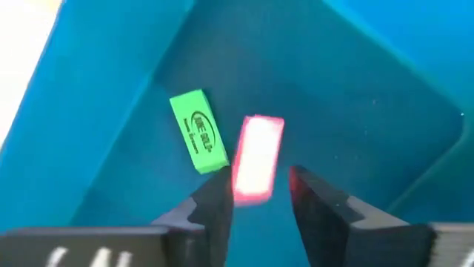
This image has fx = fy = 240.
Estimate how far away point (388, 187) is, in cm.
14.7
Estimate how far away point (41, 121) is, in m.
0.090
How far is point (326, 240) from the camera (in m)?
0.071
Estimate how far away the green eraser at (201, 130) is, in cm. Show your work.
Real span ≈ 2.0 cm
Edge pixels: (183, 137), (216, 126)
Span in pixels = √((216 - 183)² + (137 - 126)²) = 35 px
Distance from the camera = focal length × real span / span in pixels = 240 × 2.0 / 35 = 13.7 cm
